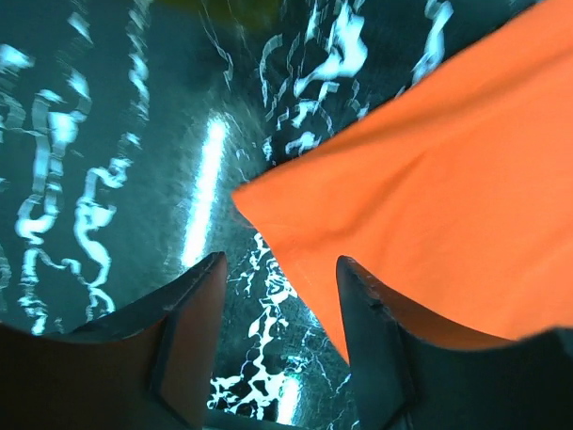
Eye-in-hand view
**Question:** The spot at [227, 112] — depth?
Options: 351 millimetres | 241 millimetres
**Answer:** 241 millimetres

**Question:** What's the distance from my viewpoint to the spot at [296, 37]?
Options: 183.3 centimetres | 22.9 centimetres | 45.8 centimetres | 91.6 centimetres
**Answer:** 22.9 centimetres

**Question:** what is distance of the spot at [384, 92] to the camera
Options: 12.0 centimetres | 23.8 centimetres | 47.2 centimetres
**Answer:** 23.8 centimetres

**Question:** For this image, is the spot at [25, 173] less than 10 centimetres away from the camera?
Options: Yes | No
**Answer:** No

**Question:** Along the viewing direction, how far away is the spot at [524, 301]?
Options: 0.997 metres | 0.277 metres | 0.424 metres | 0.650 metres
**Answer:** 0.277 metres

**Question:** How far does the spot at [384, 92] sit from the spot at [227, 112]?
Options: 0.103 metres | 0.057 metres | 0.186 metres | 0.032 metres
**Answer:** 0.103 metres

